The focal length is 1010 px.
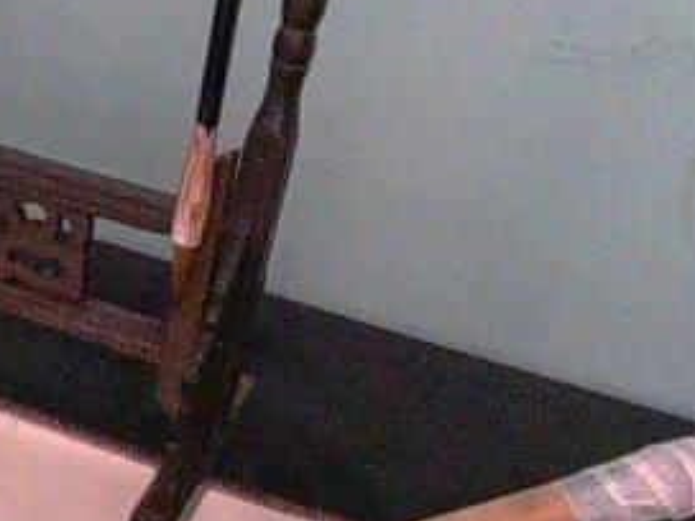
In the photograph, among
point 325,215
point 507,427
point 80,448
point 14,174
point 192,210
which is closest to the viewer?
point 192,210

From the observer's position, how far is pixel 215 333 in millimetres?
309

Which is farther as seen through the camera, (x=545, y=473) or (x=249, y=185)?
(x=545, y=473)

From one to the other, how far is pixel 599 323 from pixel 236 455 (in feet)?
0.628

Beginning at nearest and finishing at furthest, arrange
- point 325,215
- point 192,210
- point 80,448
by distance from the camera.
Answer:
point 192,210, point 80,448, point 325,215

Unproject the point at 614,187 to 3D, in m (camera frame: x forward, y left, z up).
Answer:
(0.455, -0.114, 0.031)

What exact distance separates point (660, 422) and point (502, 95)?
16.4 centimetres

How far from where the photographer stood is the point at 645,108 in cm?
43.9

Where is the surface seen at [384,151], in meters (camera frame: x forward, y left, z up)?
(0.468, -0.016, 0.049)

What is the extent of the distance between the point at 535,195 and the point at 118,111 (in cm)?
20.0

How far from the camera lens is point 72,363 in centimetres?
40.6

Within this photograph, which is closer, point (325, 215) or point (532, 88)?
point (532, 88)

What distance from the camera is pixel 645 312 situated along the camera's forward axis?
0.474 meters

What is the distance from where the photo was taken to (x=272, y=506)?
0.355 meters

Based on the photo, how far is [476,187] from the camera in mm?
466

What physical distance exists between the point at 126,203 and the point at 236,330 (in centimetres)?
5.4

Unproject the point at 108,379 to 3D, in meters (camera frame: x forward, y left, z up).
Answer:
(0.404, 0.098, -0.049)

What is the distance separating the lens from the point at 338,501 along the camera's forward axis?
37.2 centimetres

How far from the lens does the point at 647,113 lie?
0.439m

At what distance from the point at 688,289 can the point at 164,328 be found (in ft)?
0.830

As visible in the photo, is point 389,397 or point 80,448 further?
point 389,397

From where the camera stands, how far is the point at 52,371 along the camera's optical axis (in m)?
0.397

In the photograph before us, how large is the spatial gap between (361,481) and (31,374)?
5.41 inches
